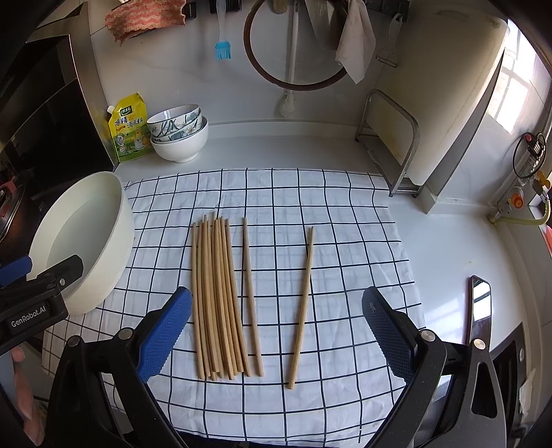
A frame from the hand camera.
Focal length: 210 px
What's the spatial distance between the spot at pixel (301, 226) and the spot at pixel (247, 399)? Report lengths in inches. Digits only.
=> 10.3
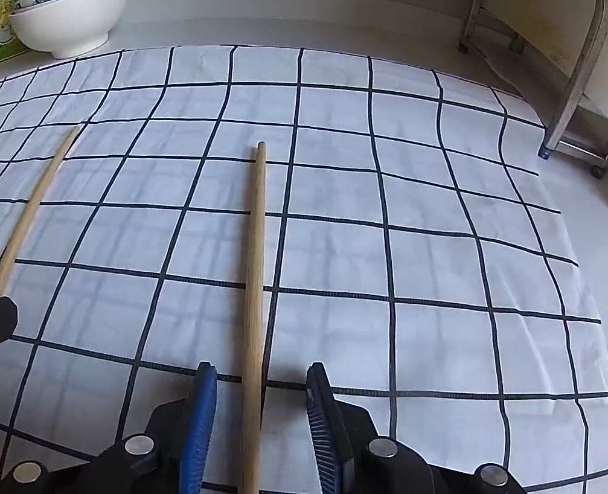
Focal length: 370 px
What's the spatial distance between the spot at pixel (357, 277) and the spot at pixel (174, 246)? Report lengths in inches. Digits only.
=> 3.1
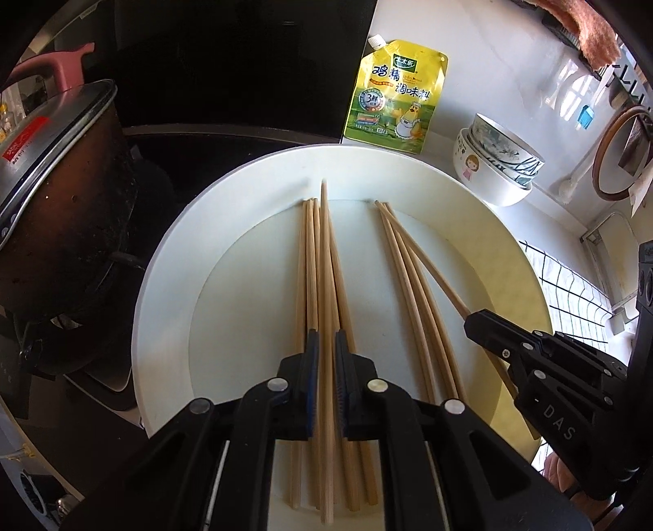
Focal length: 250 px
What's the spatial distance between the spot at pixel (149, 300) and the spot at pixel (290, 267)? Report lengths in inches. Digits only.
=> 4.1
